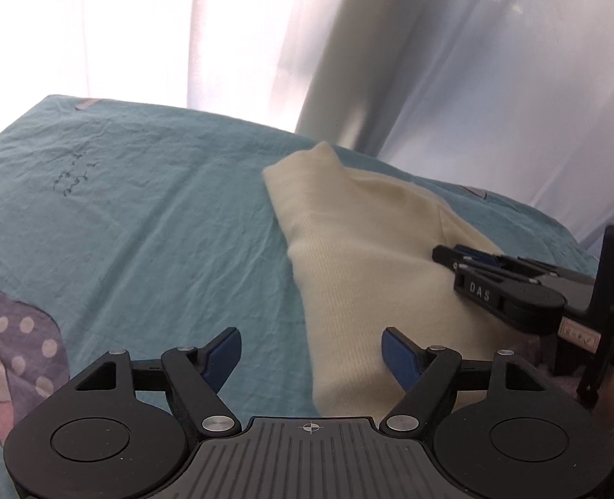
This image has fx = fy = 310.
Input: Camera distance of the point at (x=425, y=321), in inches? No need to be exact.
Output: around 7 inches
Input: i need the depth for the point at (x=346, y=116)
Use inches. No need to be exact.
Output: around 18 inches
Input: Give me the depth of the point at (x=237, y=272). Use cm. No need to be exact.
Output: around 25 centimetres
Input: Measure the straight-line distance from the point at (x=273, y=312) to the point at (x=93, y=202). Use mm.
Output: around 222 millimetres
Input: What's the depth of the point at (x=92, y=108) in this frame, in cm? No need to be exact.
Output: around 39 centimetres
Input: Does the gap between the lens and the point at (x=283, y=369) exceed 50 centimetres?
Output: no
